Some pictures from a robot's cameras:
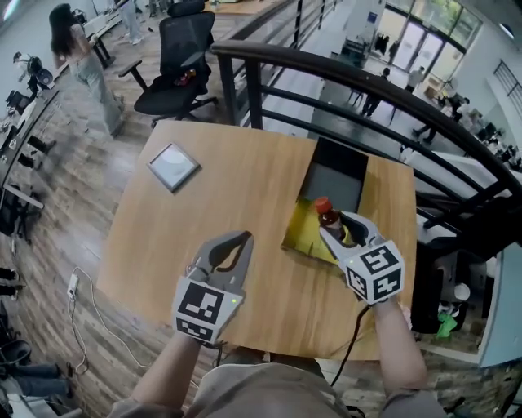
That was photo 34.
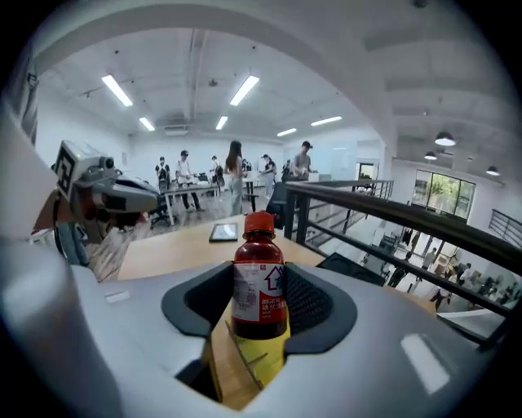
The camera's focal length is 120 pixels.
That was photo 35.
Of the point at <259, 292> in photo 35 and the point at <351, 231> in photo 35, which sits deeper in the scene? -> the point at <351, 231> in photo 35
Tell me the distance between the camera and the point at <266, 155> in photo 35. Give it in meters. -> 4.36 m
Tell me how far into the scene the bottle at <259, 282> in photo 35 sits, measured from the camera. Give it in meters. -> 0.09 m
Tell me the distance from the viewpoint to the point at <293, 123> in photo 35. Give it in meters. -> 5.44 m
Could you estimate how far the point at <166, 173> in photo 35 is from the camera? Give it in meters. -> 3.56 m
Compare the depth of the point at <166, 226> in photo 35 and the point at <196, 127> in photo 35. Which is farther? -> the point at <196, 127> in photo 35
